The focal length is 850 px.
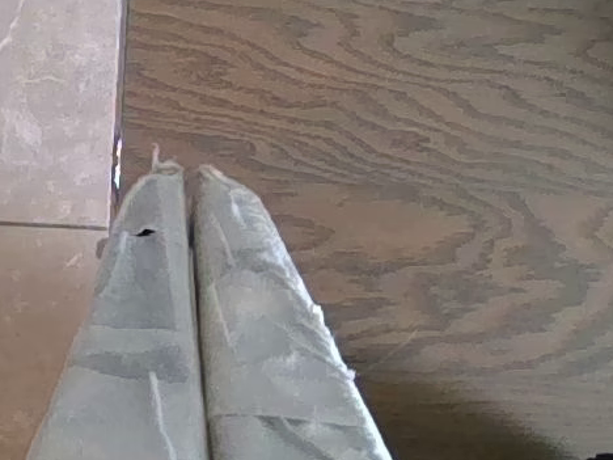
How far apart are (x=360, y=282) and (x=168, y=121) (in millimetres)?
175

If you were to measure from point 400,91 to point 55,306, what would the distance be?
283mm

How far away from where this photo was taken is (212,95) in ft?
1.95

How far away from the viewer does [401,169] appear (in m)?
0.62

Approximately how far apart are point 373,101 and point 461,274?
0.444 ft

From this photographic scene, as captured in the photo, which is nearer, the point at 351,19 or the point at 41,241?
the point at 41,241

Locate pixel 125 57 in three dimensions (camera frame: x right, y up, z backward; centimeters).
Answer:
(-12.7, 12.1, -58.1)

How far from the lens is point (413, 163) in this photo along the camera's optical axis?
24.52 inches

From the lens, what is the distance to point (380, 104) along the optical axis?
0.62 meters

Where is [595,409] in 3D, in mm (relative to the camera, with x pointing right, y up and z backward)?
(194, -126, -648)

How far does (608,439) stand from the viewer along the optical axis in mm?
649

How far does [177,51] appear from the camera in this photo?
23.17 inches

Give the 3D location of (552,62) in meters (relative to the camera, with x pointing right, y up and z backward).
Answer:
(0.165, 0.117, -0.645)

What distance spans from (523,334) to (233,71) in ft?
0.90

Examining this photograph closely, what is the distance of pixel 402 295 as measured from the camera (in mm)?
620

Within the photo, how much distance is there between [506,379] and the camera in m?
0.64

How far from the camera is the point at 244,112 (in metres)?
0.60

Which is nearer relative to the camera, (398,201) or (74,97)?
(74,97)

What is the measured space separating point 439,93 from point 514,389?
21.3 centimetres

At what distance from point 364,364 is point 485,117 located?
19.3cm
